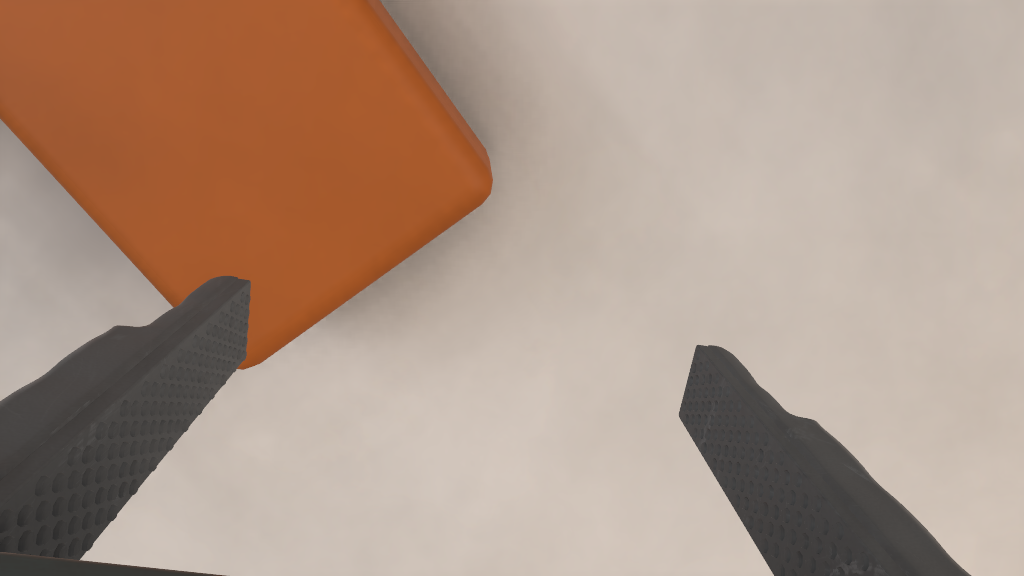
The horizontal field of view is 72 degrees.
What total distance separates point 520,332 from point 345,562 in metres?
0.171

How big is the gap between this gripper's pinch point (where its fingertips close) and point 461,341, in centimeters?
16.5

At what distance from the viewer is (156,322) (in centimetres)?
15.8

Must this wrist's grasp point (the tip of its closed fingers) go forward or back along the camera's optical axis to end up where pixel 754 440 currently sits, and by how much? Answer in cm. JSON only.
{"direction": "back", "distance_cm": 4.5}

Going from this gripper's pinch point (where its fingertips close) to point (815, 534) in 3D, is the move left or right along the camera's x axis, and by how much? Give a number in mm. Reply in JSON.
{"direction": "right", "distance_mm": 68}

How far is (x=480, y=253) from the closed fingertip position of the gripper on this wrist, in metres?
0.155

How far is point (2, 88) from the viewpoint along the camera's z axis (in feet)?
0.790

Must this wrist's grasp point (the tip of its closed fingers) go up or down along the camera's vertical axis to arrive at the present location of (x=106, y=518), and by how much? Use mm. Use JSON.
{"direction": "down", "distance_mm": 23}

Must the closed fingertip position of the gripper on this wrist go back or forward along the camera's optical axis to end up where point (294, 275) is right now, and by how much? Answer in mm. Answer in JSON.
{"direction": "forward", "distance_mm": 57}

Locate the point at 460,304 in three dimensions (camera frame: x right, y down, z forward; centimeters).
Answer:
(-2.7, 0.9, 36.5)

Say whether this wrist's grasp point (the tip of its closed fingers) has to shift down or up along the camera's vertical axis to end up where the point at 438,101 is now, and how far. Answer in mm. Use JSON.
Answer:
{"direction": "up", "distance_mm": 86}

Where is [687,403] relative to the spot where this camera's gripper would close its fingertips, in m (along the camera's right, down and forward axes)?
(0.063, 0.016, 0.001)

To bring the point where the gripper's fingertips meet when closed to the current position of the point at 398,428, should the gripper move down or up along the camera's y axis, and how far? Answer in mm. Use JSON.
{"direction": "down", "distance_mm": 58}

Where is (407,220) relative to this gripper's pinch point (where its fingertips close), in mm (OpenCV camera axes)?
(-27, -43, 53)

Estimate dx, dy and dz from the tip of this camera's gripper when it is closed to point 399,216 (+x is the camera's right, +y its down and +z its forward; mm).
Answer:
(-30, -45, 53)

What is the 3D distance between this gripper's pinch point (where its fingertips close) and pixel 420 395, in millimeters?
180

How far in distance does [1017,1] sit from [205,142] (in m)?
0.368

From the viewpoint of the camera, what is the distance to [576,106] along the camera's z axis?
0.339m

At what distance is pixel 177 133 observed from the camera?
0.248 metres

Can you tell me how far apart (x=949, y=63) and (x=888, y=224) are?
3.19 inches
